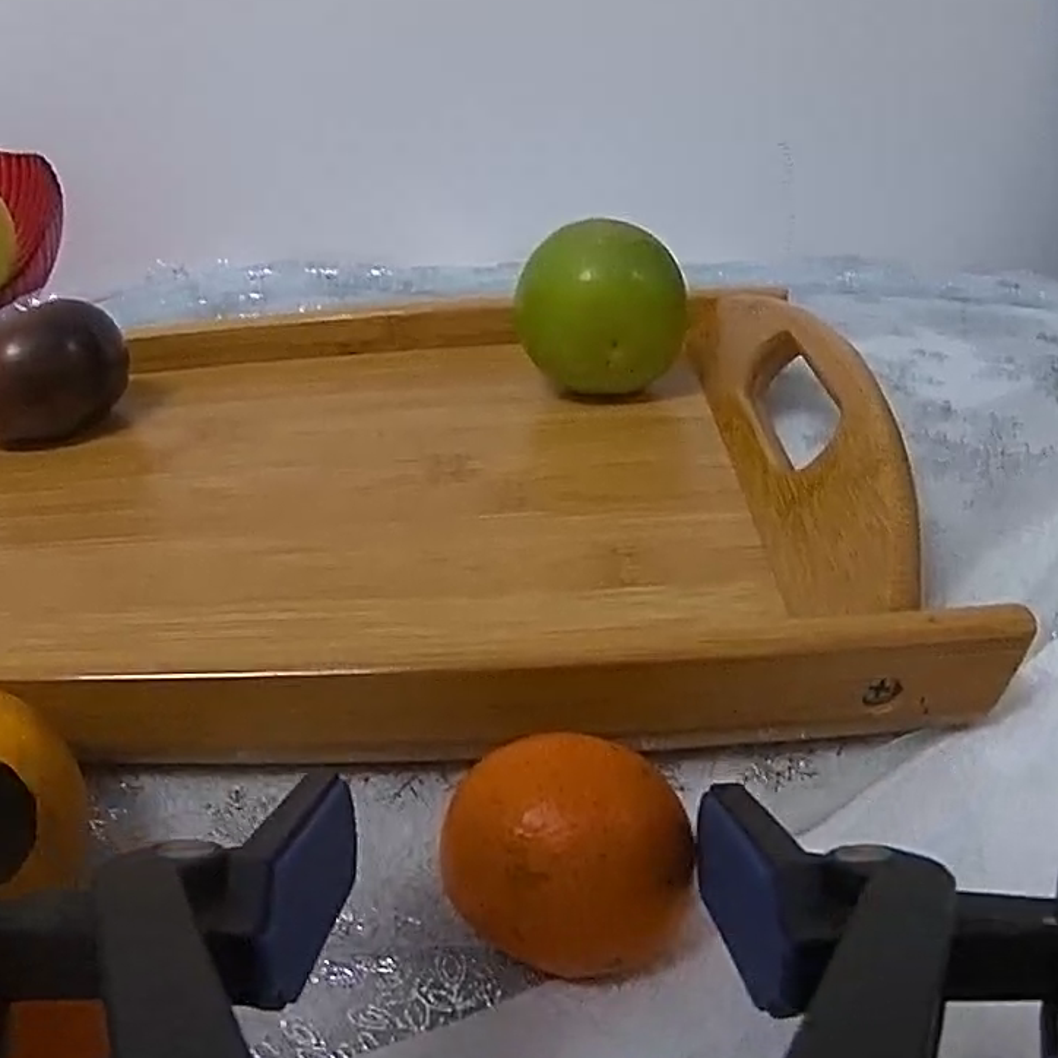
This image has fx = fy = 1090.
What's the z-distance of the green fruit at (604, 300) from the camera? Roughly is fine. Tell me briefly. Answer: 34 cm, roughly.
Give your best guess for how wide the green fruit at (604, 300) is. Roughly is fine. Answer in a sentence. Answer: That'd be about 6 cm.
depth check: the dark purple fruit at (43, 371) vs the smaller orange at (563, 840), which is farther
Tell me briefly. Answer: The dark purple fruit.
